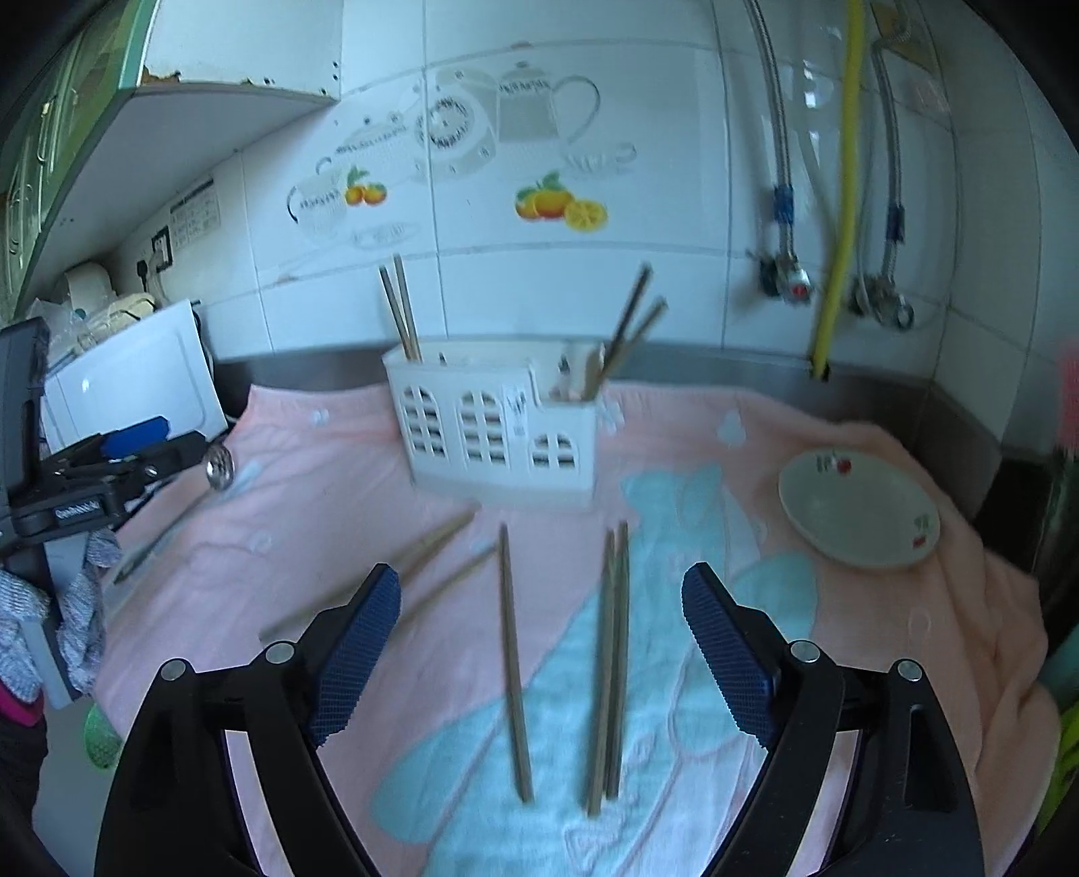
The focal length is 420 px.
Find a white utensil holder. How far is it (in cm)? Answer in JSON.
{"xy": [492, 421], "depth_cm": 35.0}
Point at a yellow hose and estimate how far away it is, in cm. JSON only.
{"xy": [844, 269], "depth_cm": 31.8}
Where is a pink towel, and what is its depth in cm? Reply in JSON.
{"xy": [328, 504], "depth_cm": 40.5}
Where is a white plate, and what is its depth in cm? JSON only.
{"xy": [863, 513], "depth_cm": 32.1}
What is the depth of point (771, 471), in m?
0.400
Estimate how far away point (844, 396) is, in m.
0.389
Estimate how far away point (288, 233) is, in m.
0.446
